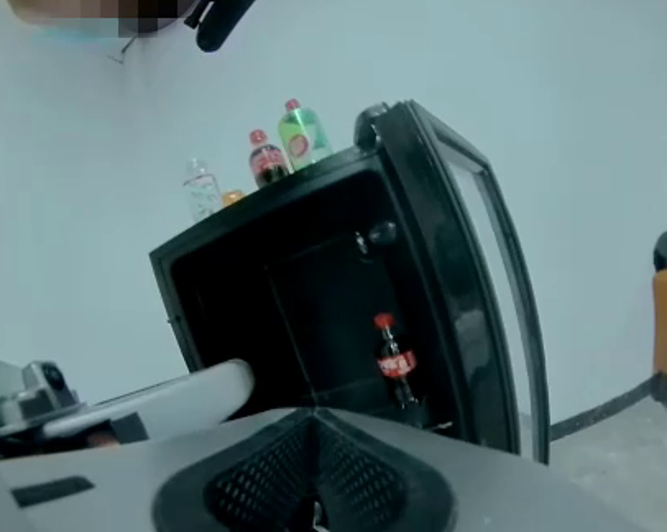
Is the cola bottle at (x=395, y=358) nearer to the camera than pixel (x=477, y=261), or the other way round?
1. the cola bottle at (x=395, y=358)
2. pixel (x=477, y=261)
2
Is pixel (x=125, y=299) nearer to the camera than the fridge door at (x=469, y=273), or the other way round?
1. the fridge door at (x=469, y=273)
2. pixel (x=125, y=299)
1
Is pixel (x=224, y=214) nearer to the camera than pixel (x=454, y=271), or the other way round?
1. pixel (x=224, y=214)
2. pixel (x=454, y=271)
2
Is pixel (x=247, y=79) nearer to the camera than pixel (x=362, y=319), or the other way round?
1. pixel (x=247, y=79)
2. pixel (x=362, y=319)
2
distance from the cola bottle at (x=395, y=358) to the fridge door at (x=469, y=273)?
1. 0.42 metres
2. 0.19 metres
2
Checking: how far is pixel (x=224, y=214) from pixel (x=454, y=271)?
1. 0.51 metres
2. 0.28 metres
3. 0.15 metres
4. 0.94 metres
2
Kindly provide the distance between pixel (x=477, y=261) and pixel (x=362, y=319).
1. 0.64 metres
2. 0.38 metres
2
